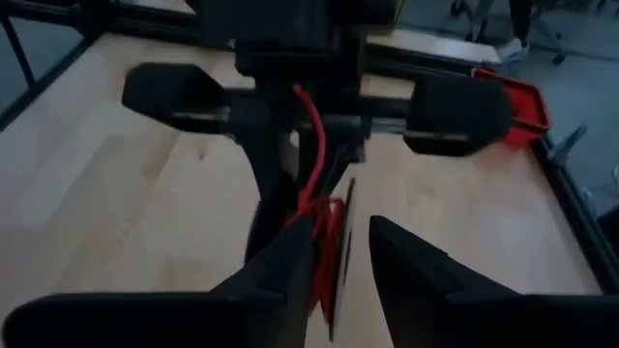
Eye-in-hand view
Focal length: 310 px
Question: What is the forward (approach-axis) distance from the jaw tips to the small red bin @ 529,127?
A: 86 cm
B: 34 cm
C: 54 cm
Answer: B

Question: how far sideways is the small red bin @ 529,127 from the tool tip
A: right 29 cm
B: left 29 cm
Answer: A

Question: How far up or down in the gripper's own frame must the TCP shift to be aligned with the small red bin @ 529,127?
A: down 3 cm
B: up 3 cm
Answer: A

